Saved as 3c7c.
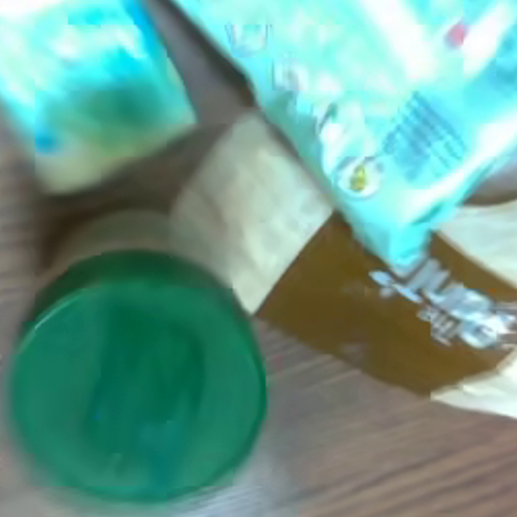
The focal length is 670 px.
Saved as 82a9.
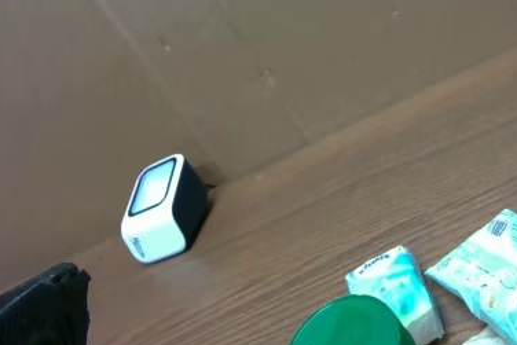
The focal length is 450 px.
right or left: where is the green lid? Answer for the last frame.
right
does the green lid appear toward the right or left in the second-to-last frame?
left
